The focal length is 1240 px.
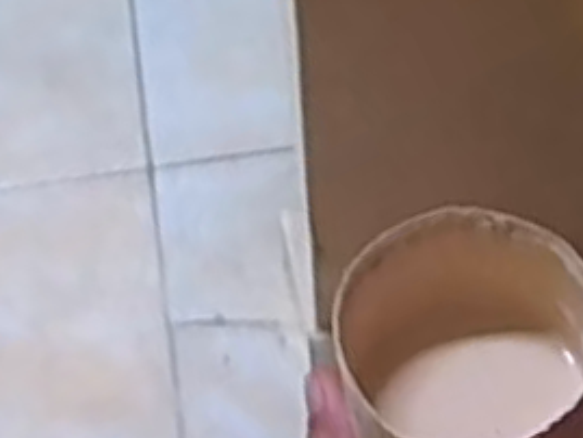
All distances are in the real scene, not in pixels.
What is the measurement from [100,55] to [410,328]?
83.5 cm

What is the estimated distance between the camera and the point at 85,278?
3.587 feet

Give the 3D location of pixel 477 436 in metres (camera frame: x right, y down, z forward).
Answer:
(0.064, 0.075, 0.422)

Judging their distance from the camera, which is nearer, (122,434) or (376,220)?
(376,220)

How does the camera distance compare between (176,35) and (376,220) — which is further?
(176,35)

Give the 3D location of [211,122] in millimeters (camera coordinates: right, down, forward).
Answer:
(-72, -88, 1165)

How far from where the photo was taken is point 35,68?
3.995 feet

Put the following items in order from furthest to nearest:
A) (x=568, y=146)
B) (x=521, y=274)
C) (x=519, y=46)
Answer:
(x=568, y=146) → (x=519, y=46) → (x=521, y=274)

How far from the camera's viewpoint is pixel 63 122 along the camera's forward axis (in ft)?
3.873

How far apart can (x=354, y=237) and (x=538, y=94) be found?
0.155 meters

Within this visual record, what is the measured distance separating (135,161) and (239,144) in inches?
3.69

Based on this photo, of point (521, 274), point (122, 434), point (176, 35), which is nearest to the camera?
point (521, 274)

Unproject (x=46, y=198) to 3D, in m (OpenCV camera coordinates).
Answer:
(-0.214, -0.017, 1.136)

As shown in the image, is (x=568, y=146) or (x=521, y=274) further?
(x=568, y=146)

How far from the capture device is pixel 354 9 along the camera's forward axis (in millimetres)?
681

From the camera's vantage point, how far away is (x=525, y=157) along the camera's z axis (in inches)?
32.90

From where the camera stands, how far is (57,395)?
3.366 feet

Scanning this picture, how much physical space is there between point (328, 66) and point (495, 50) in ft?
0.358

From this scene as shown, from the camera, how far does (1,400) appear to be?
3.375ft

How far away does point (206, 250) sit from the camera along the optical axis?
1.095 metres

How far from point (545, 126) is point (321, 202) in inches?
6.18

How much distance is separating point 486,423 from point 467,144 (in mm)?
410

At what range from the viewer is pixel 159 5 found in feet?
4.135
